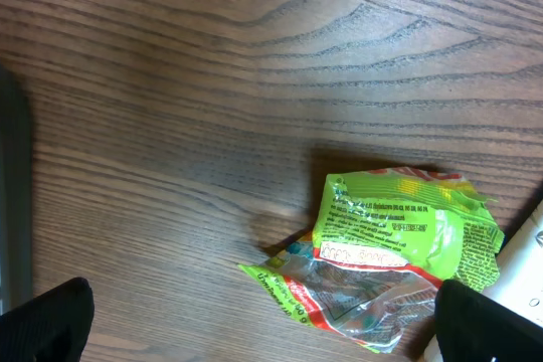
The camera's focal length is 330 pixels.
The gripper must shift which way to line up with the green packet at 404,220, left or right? right
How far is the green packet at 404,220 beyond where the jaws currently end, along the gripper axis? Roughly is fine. approximately 6 centimeters
